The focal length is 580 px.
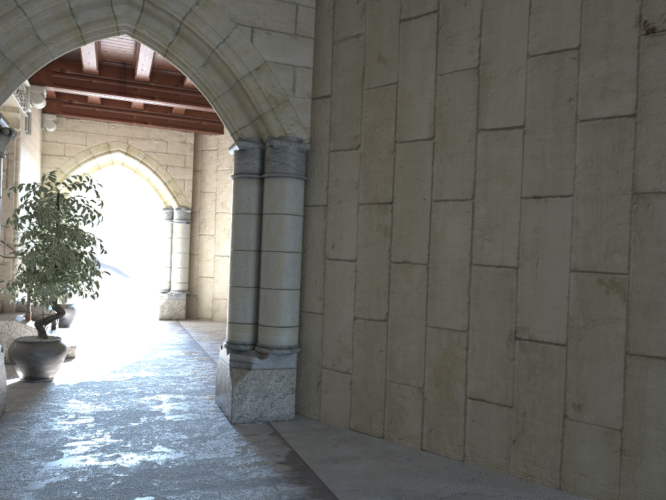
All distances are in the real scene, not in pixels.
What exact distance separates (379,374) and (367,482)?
795 mm

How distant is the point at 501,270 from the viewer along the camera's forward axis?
2856mm

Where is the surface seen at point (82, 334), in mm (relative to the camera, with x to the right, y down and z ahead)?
(-3053, 700, 7033)

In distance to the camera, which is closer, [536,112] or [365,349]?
[536,112]

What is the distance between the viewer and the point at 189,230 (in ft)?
29.8

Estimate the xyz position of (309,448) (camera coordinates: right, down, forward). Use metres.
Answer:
(-0.13, 0.92, 3.10)

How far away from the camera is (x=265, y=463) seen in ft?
9.33

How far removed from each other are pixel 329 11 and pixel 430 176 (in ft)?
4.39

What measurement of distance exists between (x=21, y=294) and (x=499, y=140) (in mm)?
6035

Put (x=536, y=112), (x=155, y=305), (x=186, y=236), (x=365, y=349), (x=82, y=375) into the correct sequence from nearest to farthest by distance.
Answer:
(x=536, y=112), (x=365, y=349), (x=82, y=375), (x=186, y=236), (x=155, y=305)

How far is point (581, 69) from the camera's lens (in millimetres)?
2615

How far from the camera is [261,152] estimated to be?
11.9ft

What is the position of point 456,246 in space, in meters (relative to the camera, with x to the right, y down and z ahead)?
(0.65, -0.16, 3.01)

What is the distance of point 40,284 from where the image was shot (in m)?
4.23

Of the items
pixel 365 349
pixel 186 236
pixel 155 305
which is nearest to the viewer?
pixel 365 349

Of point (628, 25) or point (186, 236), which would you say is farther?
point (186, 236)

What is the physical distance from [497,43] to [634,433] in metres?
1.94

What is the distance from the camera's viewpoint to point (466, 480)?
2.73m

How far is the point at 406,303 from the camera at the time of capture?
321 cm

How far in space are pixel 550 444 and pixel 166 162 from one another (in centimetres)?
759

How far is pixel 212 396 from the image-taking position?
4155 mm

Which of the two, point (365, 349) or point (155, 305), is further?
point (155, 305)

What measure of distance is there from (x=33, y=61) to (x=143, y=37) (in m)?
0.63
